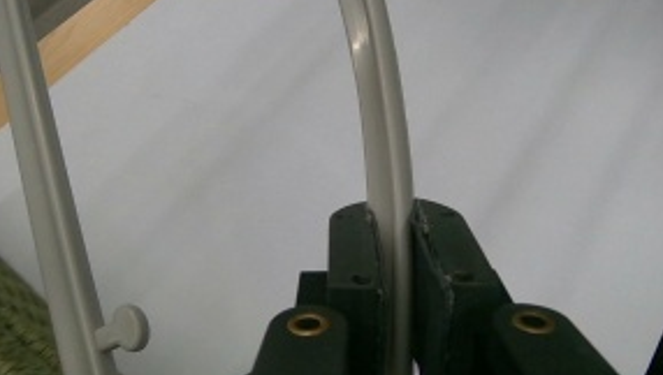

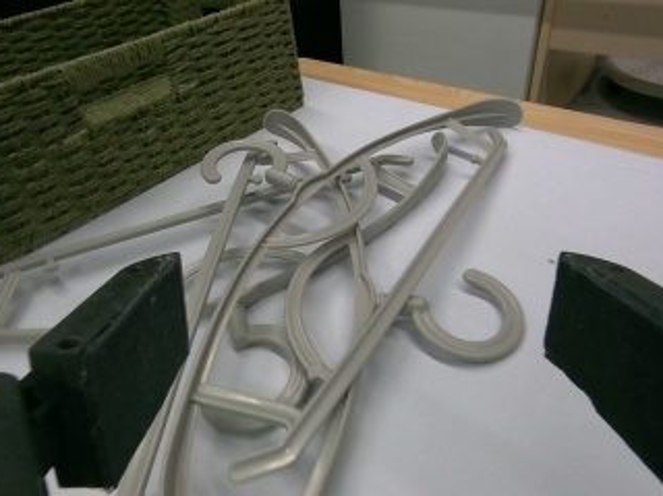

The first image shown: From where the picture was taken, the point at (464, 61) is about sixteen inches away.
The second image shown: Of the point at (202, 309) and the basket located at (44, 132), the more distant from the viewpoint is the basket located at (44, 132).
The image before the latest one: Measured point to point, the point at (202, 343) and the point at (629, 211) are eleven inches apart.
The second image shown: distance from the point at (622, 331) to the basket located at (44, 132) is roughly fifteen inches
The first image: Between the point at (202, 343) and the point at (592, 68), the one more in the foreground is the point at (202, 343).
